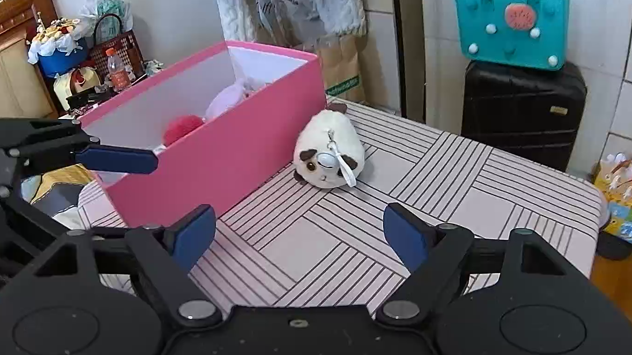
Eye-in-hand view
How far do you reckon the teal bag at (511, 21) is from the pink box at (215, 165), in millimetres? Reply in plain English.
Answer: The straight-line distance between the teal bag at (511, 21) and the pink box at (215, 165) is 731 millimetres.
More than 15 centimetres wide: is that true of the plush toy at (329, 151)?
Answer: no
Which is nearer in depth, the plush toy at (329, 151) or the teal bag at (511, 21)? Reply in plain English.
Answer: In this photo, of the plush toy at (329, 151) and the teal bag at (511, 21), the one closer to the camera is the plush toy.
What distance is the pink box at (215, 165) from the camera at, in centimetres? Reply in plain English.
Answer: Measured from the camera, the pink box at (215, 165) is 32.9 centimetres away.
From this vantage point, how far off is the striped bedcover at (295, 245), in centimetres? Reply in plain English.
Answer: The striped bedcover at (295, 245) is at a depth of 30.7 centimetres.
